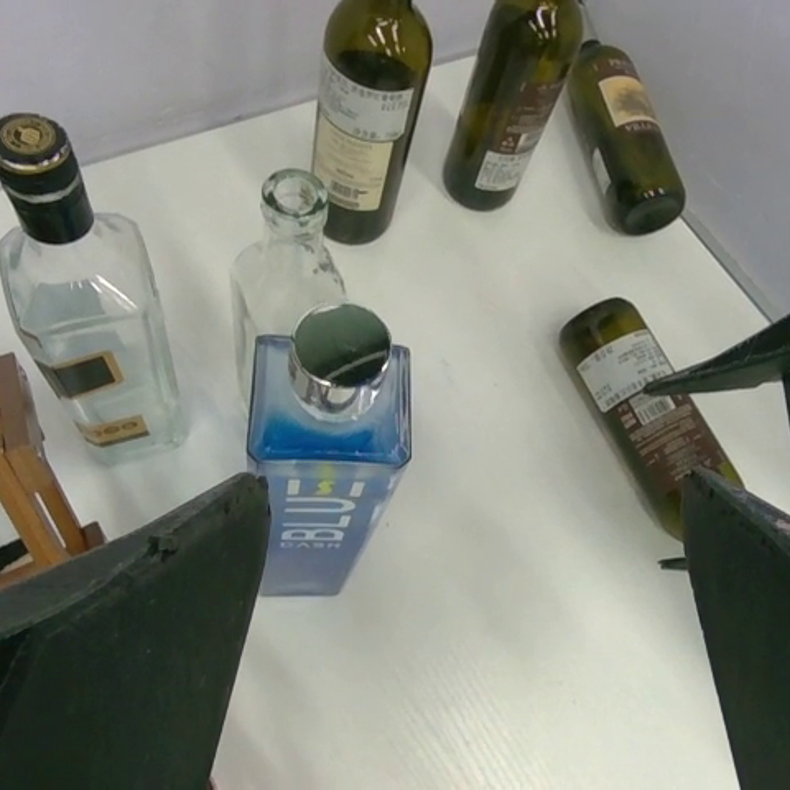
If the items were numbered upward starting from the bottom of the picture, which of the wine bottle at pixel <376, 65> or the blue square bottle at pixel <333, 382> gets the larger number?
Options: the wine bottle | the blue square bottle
the wine bottle

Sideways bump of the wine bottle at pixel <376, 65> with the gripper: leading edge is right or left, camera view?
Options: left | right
left

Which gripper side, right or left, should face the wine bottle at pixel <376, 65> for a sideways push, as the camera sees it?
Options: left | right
left

